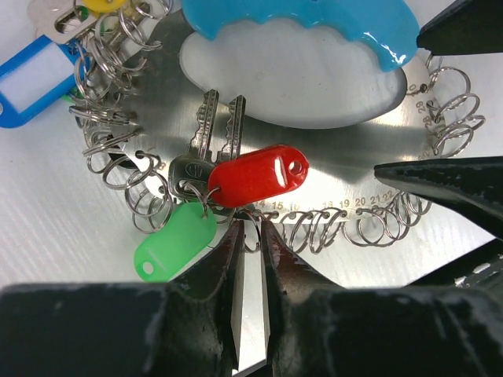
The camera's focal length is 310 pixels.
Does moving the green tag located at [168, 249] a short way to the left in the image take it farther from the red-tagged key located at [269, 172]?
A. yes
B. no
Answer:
A.
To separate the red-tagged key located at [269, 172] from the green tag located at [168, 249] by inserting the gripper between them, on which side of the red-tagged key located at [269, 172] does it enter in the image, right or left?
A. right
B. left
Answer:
B.
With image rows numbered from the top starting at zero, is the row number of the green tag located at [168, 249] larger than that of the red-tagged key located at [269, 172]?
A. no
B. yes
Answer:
B.
